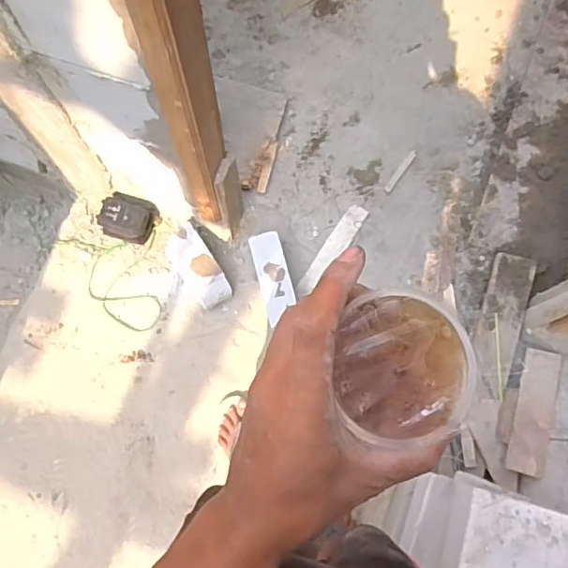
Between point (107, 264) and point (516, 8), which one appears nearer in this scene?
point (107, 264)

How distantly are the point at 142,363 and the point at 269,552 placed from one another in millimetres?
1138

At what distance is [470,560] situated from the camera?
33.55 inches

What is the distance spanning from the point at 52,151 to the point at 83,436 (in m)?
0.687

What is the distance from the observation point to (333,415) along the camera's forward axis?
0.909 ft

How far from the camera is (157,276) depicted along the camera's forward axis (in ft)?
4.692

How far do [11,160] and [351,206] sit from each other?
94.2 centimetres

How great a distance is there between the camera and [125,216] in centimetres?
136.8

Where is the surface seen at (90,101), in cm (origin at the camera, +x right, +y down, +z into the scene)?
(-34.0, -32.1, 95.9)

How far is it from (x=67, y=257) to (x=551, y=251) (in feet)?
4.176

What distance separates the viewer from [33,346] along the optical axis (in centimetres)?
138.2

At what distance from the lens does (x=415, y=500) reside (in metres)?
1.121

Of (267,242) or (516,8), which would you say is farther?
(516,8)

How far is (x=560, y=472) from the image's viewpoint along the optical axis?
1142mm

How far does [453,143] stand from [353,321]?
1.384 meters

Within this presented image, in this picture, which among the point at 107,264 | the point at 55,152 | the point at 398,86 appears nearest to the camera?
the point at 55,152

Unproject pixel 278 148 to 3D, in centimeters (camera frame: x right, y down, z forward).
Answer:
(-1.4, -37.9, 152.7)

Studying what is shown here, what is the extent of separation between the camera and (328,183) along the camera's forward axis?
151.5 centimetres

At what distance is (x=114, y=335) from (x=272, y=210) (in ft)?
1.729

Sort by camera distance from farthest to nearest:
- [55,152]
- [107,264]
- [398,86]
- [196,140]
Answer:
[398,86]
[107,264]
[55,152]
[196,140]

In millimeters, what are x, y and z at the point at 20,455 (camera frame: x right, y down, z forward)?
(-633, 410, 1309)

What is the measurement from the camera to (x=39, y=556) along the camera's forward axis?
4.181 feet

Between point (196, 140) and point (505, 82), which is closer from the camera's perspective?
point (196, 140)
